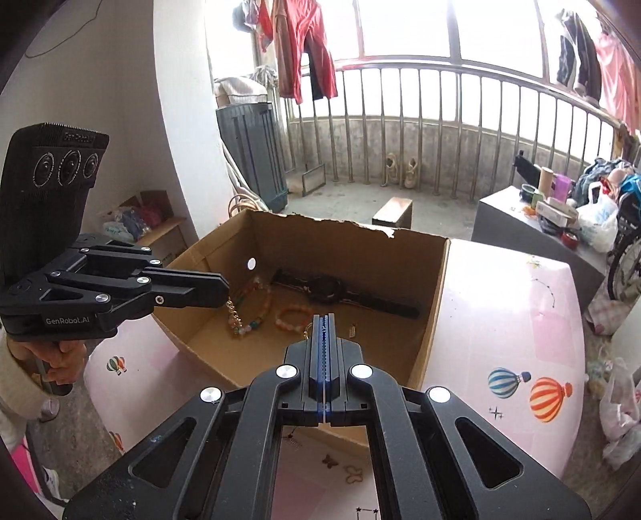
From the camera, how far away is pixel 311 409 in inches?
2.41

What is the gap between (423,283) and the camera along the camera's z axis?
0.916ft

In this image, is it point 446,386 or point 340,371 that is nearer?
point 340,371

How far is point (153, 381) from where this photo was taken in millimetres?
235

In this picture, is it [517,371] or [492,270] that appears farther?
[492,270]

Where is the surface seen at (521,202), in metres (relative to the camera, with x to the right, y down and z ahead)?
(0.728, -0.230, 0.687)

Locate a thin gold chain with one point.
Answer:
(233, 310)

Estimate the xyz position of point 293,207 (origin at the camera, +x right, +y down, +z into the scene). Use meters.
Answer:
(-0.256, -0.409, 1.753)

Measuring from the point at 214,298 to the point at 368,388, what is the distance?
0.133 meters

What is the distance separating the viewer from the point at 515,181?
1248 millimetres

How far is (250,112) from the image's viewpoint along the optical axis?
1.158 m

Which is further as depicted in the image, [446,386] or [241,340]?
[241,340]

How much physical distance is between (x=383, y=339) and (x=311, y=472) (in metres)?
0.173

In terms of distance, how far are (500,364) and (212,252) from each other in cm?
39.5

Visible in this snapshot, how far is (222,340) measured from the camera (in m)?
0.297

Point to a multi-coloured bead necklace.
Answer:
[257, 319]

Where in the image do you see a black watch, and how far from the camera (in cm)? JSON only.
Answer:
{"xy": [328, 289], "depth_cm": 32.6}

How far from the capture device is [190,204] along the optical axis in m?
0.940

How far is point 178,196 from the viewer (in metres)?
0.914

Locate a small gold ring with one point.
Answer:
[309,330]

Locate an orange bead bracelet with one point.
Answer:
(280, 319)

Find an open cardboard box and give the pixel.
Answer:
(437, 286)

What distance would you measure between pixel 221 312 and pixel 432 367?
0.294 meters
